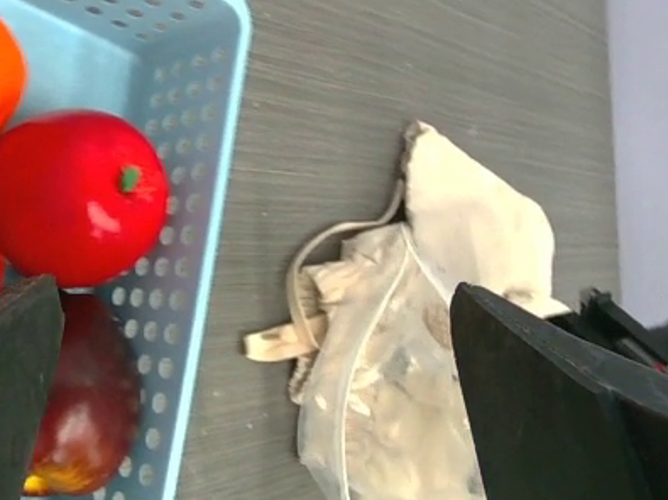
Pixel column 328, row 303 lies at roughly 42.5cm from the camera.
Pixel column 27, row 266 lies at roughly 26.1cm from the camera.
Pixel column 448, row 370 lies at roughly 51.9cm from the camera.
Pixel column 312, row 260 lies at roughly 44.9cm from the camera.
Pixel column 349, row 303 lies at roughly 43.1cm from the camera.
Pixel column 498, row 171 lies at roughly 64.1cm from the camera.
